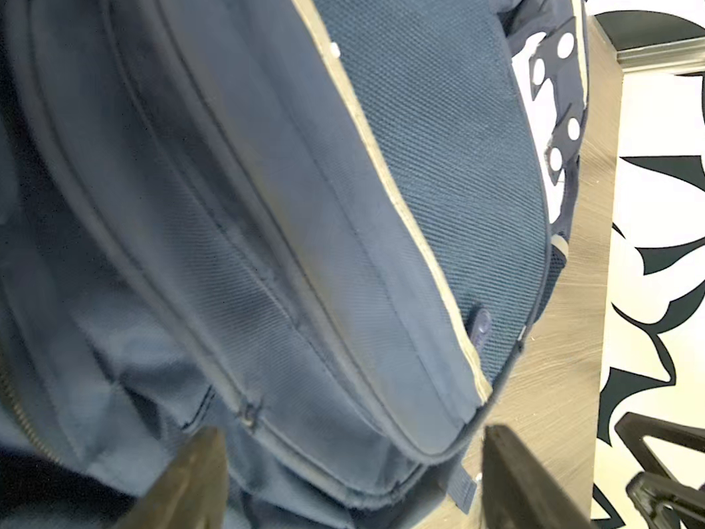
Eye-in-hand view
the surface at (123,356) depth estimate: 12.0 cm.
depth of the student bag seen at (179,177): 11.0 cm.
the surface at (245,257) distance from the student bag seen at (179,177): 2.7 cm.
the surface at (25,363) z-depth: 10.2 cm.
distance between the surface at (44,213) and the surface at (416,479): 16.3 cm.
nearest pick (the surface at (528,514), the surface at (245,257)): The surface at (528,514).
camera depth of the surface at (416,479): 19.5 cm.
the surface at (656,149) vs the surface at (44,213) closest: The surface at (44,213).
